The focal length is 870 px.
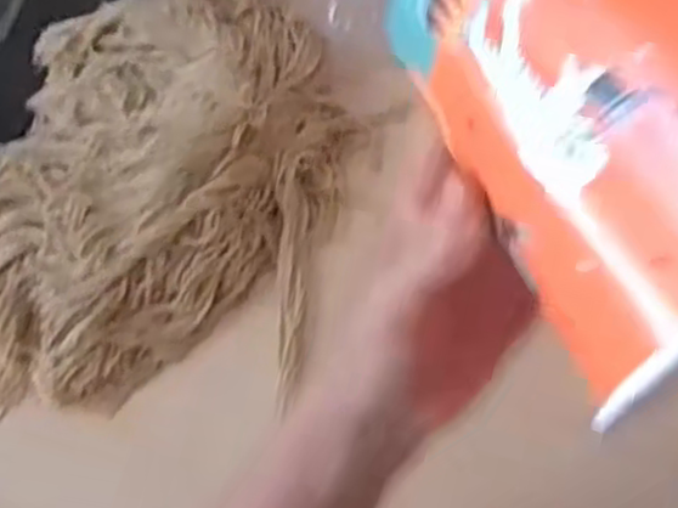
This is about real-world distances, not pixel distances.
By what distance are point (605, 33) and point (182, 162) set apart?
0.402 meters

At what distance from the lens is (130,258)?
552 millimetres

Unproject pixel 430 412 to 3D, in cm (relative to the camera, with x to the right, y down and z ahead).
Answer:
(3.6, 6.1, 33.8)

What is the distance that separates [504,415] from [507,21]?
0.374 metres

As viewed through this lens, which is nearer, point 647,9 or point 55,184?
point 647,9

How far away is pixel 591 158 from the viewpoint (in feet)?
0.661

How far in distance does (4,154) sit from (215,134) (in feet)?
0.519

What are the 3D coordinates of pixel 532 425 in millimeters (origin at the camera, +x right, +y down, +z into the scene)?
(123, 109, 549)

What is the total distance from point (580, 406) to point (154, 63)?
379 mm

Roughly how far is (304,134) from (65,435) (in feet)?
0.814

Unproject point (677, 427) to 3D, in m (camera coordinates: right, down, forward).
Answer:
(0.210, 0.107, 0.530)

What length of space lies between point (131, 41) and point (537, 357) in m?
0.360

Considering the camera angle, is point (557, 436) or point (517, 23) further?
point (557, 436)

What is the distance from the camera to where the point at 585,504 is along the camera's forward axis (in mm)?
537

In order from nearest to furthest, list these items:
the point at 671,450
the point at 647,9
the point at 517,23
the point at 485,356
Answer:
1. the point at 647,9
2. the point at 517,23
3. the point at 485,356
4. the point at 671,450

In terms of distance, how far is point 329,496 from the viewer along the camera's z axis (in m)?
0.346

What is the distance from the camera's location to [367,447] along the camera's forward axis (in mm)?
339

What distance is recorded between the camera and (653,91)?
189 millimetres

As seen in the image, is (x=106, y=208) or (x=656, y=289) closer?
(x=656, y=289)

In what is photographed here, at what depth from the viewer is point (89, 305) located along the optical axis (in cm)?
54.5

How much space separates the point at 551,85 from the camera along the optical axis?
0.209 meters

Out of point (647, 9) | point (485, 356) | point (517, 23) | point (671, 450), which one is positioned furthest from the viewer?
point (671, 450)

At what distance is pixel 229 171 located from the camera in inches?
22.48
